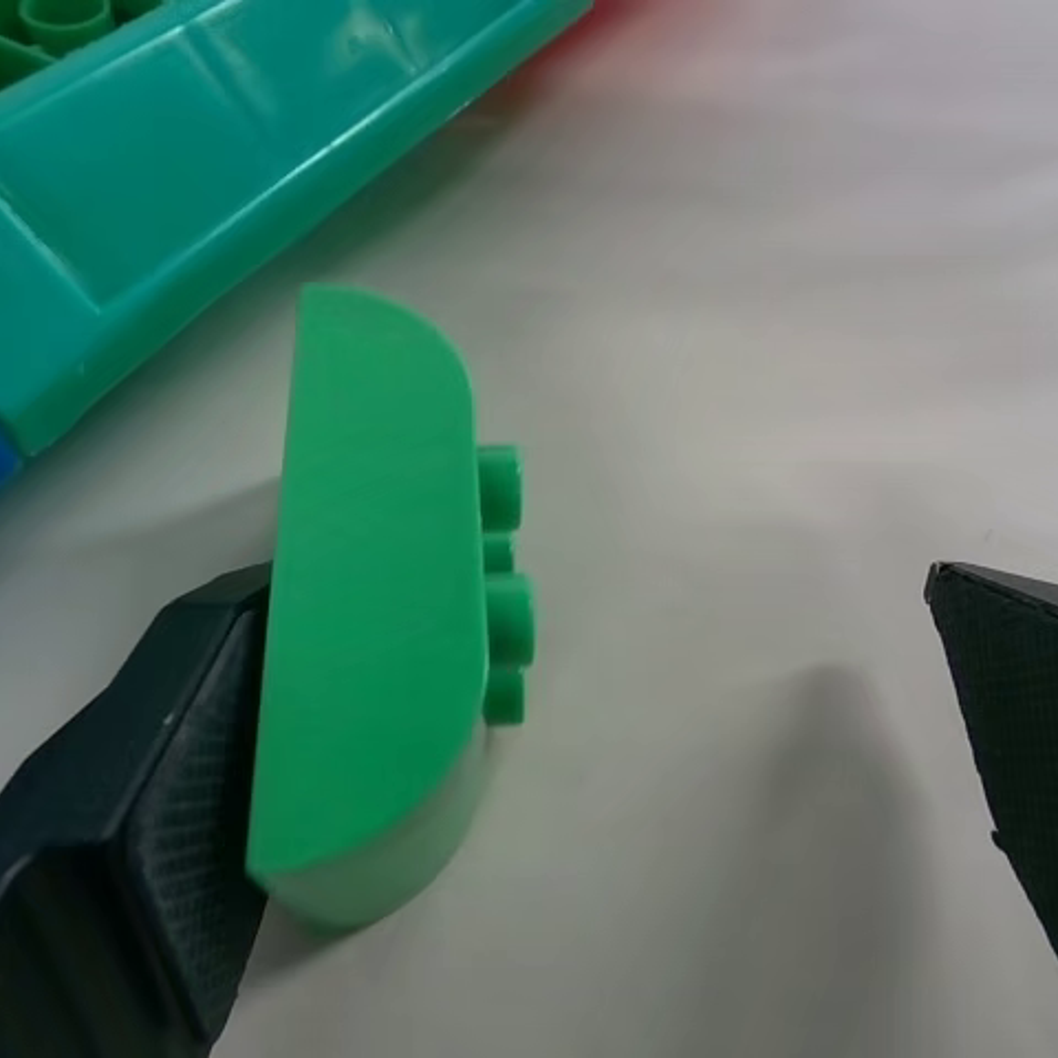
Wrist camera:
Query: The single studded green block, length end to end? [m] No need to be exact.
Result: 0.06
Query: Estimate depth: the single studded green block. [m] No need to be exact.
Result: 0.07
